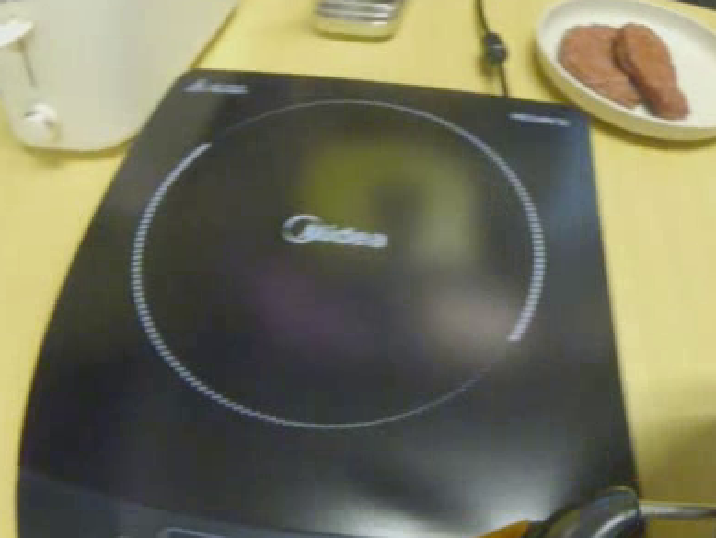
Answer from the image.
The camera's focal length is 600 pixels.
The point at (600, 354) and the pale wooden tabletop near (713, 268) sit about 159 mm from each other.
The z-distance from the camera to the black induction cooktop near (326, 341) is 279 mm.
Looking through the camera, the pale wooden tabletop near (713, 268) is about 346 mm away.
Between the black induction cooktop near (326, 341) and the point at (207, 435), the distance is 77 mm.
Subtracting the depth of the point at (207, 435) from that of the point at (575, 135) gives 101 mm.
In this image, the depth of the point at (245, 19) is roughly 545 mm.
